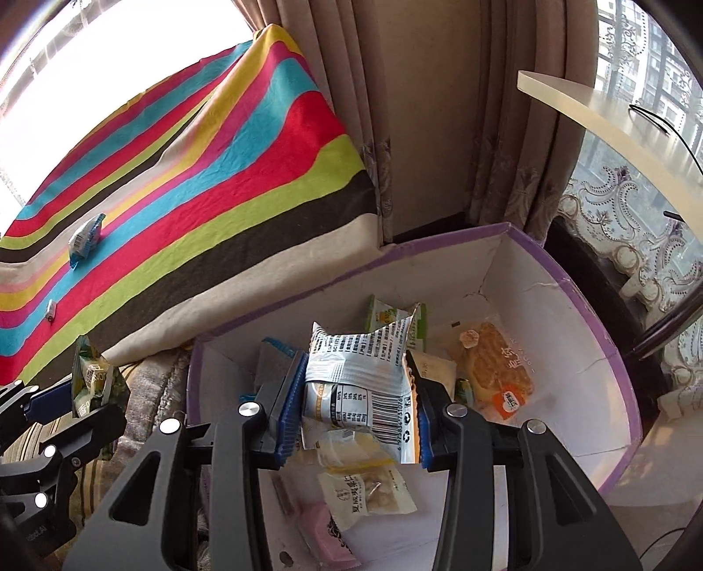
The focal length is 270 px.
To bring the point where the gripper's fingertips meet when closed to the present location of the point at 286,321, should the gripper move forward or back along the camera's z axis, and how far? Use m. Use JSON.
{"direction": "forward", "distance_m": 0.100}

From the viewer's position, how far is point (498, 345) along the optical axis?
22.3 cm

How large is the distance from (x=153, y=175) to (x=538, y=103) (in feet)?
2.472

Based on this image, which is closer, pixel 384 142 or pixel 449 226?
pixel 384 142

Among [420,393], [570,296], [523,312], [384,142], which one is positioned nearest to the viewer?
[420,393]

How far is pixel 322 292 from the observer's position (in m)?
0.219

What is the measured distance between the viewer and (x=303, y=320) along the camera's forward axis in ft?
0.781

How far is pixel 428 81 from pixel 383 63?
0.463 feet

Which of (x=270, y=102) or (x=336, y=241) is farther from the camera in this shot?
(x=270, y=102)

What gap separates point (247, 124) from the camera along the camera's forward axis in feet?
0.881

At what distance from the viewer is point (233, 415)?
7.2cm

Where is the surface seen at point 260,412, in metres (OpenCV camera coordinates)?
(-0.029, 0.038, 0.075)

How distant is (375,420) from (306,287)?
0.383 ft

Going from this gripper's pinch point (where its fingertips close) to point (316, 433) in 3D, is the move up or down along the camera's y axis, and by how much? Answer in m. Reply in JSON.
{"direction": "down", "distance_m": 0.018}

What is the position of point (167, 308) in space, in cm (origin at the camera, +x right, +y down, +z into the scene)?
(-14.9, 1.3, 17.9)

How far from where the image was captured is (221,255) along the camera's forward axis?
0.201 meters

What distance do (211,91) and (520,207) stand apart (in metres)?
0.750

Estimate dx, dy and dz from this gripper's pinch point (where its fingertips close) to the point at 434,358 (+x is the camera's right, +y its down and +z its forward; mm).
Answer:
(69, 21, 92)

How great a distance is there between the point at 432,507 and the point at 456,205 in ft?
3.022

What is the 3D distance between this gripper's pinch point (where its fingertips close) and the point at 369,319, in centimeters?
11.7

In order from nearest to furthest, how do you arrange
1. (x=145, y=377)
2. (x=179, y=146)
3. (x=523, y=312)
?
1. (x=145, y=377)
2. (x=523, y=312)
3. (x=179, y=146)

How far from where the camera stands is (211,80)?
1.274ft

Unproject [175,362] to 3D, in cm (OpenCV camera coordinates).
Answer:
(-14.4, 5.7, 17.9)

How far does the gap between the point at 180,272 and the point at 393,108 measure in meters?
0.555

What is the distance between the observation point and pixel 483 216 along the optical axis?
2.558ft

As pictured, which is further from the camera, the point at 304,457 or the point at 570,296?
the point at 304,457

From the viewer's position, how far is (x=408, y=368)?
0.098m
